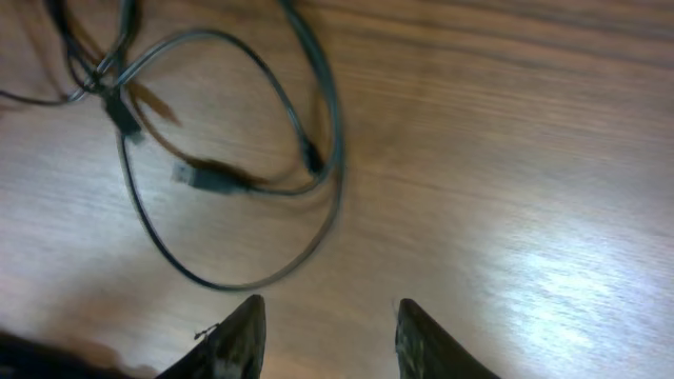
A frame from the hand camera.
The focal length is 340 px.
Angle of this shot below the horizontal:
66°
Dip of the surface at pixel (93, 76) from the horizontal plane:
0°
